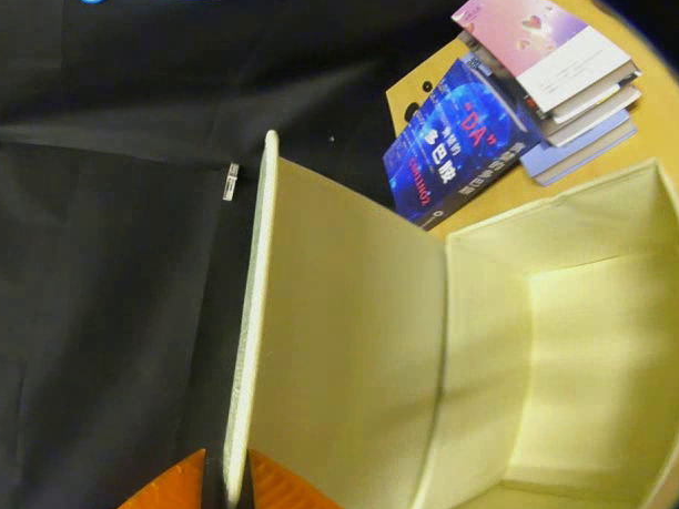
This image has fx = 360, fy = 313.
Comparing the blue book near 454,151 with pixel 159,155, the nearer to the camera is the blue book near 454,151.
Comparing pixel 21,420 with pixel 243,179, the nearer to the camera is pixel 21,420.
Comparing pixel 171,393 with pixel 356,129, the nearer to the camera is pixel 171,393.
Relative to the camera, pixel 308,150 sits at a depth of 0.949 m.
